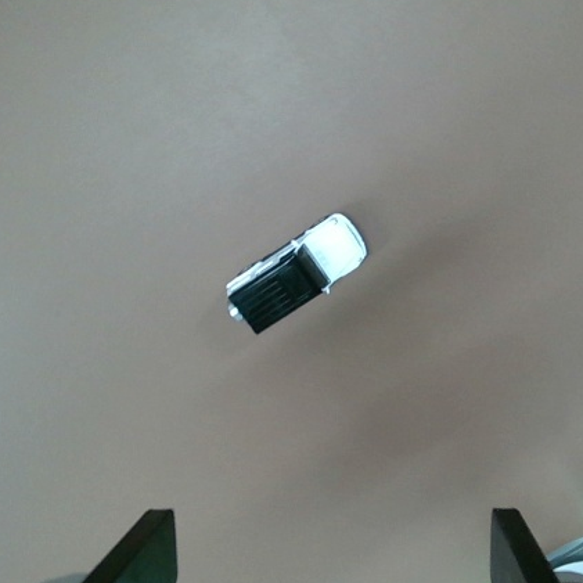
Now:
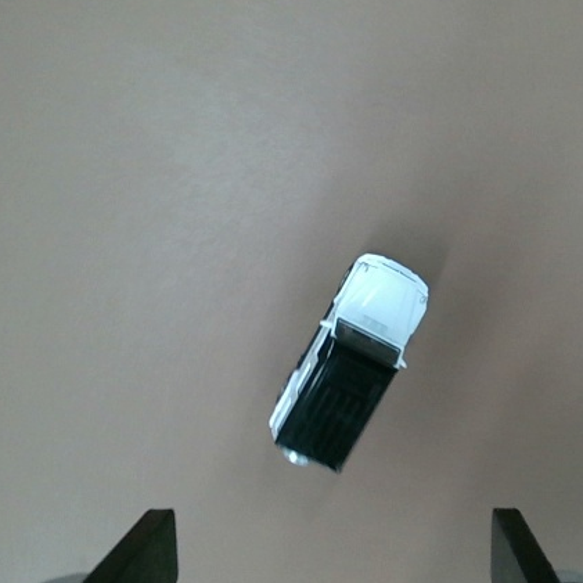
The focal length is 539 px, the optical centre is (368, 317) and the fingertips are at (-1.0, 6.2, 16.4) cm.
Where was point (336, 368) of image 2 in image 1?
[288, 272]
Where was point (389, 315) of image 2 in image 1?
[334, 258]
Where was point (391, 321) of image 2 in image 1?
[333, 262]
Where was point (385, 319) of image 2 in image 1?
[330, 259]
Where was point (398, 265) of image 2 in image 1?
[355, 230]
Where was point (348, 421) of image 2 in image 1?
[278, 307]
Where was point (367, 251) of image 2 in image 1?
[341, 212]
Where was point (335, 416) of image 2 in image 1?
[272, 300]
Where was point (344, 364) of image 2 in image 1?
[293, 272]
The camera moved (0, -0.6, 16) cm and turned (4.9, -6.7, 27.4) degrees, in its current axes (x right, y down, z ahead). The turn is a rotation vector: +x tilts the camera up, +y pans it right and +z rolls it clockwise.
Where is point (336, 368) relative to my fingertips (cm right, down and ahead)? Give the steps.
In image 1: (288, 272)
Lens distortion: small
Corrected for the turn = (288, 272) rotated by (-4.9, 6.7, -27.4) degrees = (349, 343)
Shift in y = 343 - 368 = -25 px
Pixels from centre = 343 - 317 = 26 px
Depth = (focal length * move down - pixels from centre * move ahead) / shift = (539 * (-0.6) - 26 * 16) / (-25) = (-323.4 - 416) / (-25) = -739.4 / (-25) = 29.6 cm
Right of the camera = (x - centre x) * depth / focal length = (336 - 368) * 29.6 / 539 = -1.8 cm
Down from the camera = (y - centre y) * depth / focal length = (368 - 317) * 29.6 / 539 = 2.8 cm
Offset = (right, down, depth) - fingertips = (-1.8, 2.8, 29.6) - (-1.0, 6.2, 16.4) = (-0.8, -3.4, 13.2) cm
Would closing now pinch that exact spot? no
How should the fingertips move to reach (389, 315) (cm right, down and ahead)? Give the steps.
In image 1: (334, 258)
Lens distortion: small
Corrected for the turn = (334, 258) rotated by (-4.9, 6.7, -27.4) degrees = (382, 310)
Shift in x = 382 - 389 = -7 px, too small to triangulate
Estimated depth ≈ 31.0 cm
Right of the camera = (x - centre x) * depth / focal length = (389 - 368) * 31.0 / 539 = 1.2 cm
Down from the camera = (y - centre y) * depth / focal length = (315 - 317) * 31.0 / 539 = -0.1 cm
Offset = (right, down, depth) - fingertips = (1.2, -0.1, 31.0) - (-1.0, 6.2, 16.4) = (2.2, -6.3, 14.6) cm
Would closing now pinch that exact spot? no
